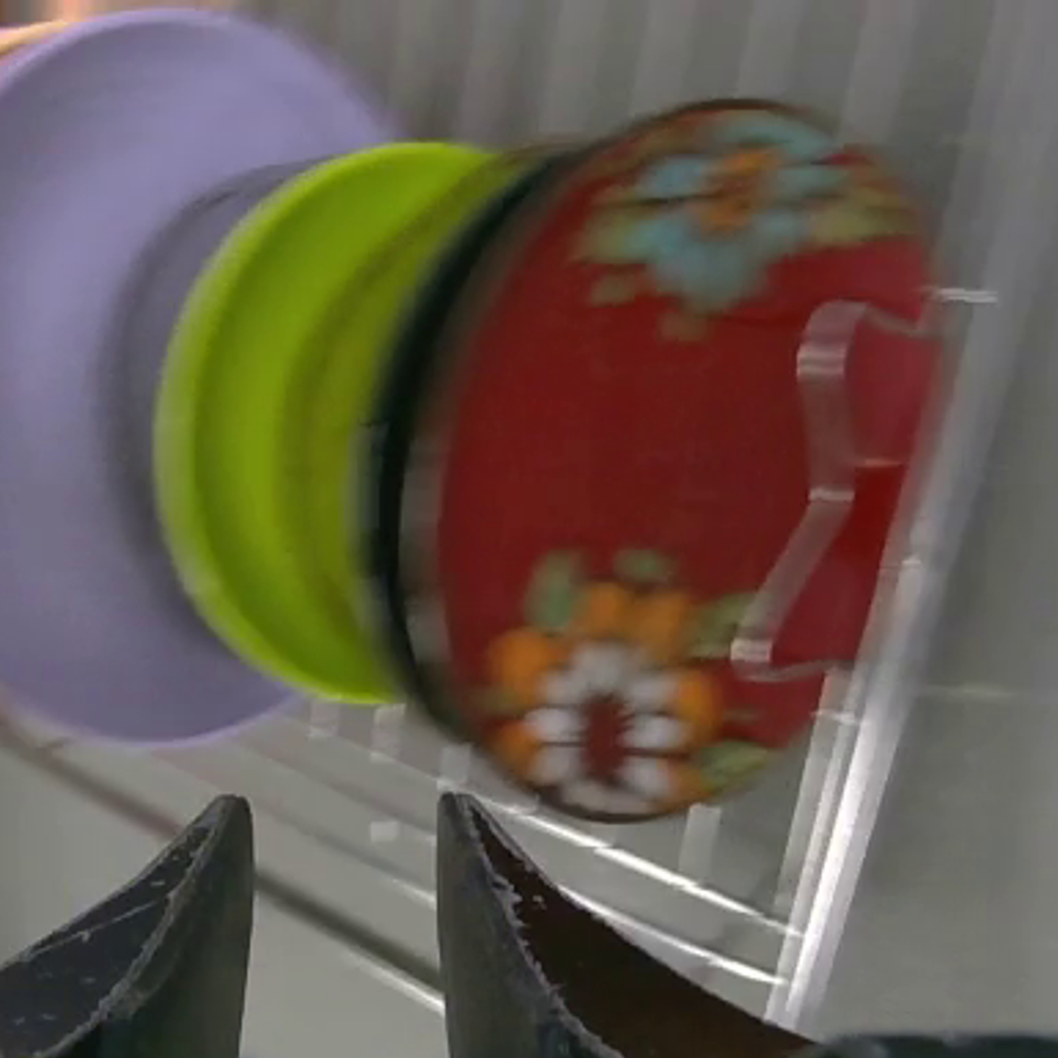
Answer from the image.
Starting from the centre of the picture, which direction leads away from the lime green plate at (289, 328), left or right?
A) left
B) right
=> B
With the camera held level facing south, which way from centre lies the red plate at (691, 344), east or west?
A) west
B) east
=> A
